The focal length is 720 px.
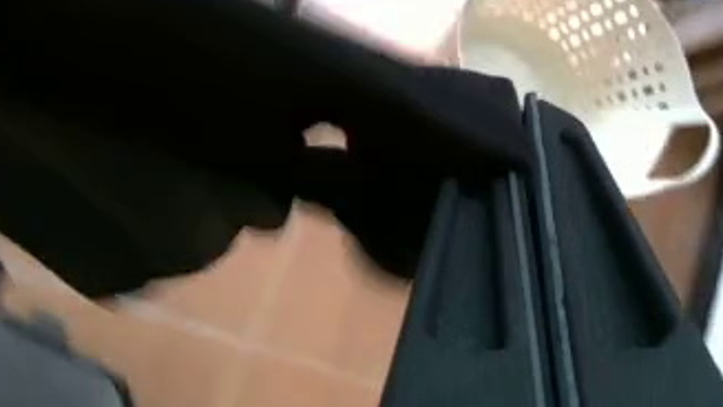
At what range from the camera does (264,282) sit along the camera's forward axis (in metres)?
1.253

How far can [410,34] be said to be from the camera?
4.380 feet

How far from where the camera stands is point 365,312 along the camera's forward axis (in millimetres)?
1292

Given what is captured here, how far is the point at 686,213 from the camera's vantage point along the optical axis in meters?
1.500

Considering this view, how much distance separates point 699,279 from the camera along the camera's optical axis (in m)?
1.456

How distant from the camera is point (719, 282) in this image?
1.400 metres

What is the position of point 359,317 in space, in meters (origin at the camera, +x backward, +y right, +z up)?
(-1.290, -0.001, -0.200)

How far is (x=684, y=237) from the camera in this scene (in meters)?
1.492

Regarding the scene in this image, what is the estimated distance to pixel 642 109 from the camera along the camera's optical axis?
3.905 feet

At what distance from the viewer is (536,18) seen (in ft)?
4.287

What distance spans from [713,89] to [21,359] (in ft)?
4.056

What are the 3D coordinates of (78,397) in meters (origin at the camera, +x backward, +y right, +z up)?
(-0.941, -0.340, -0.234)

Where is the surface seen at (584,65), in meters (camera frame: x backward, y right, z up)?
(-1.313, 0.425, 0.264)
